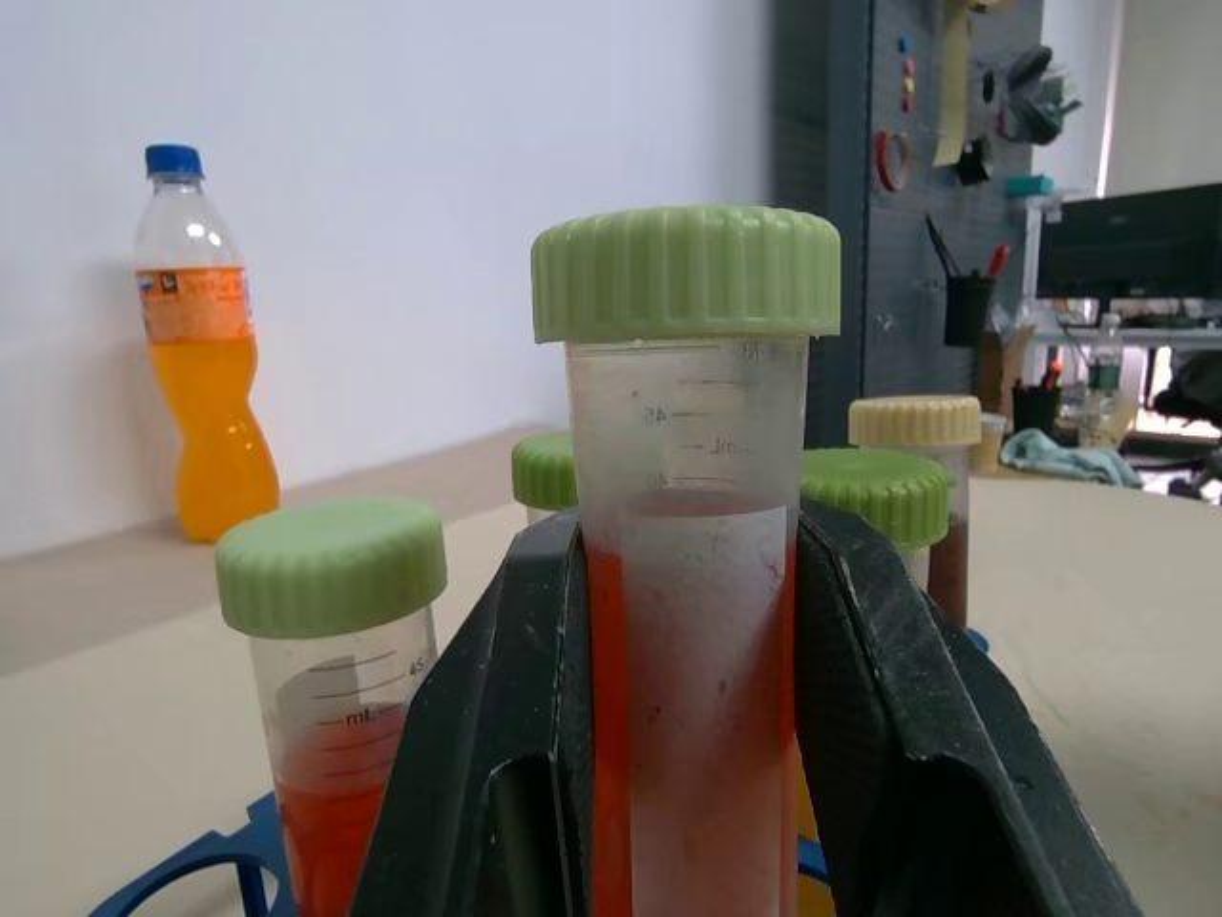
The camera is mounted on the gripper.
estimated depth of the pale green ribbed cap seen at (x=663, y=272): 2.8 inches
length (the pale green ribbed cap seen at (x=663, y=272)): 1.2 inches
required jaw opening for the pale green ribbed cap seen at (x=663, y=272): 0.5 inches
